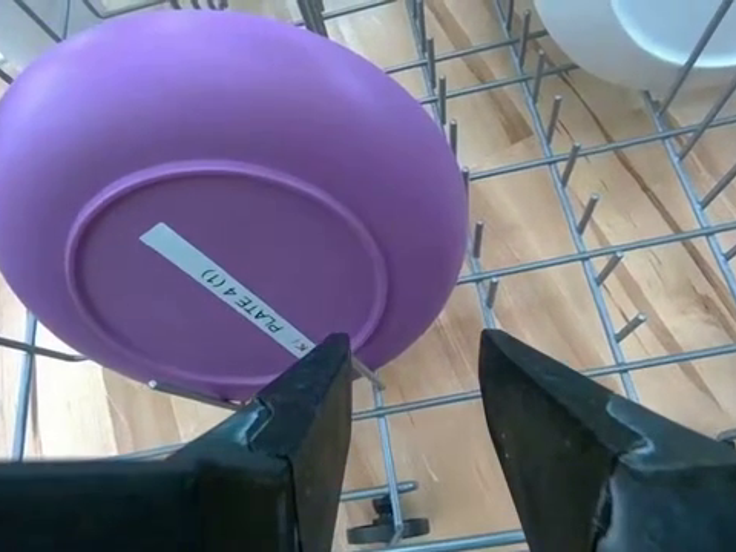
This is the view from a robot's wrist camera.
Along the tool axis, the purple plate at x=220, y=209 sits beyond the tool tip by 0.064 m.
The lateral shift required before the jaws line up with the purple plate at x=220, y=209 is 0.061 m to the left.
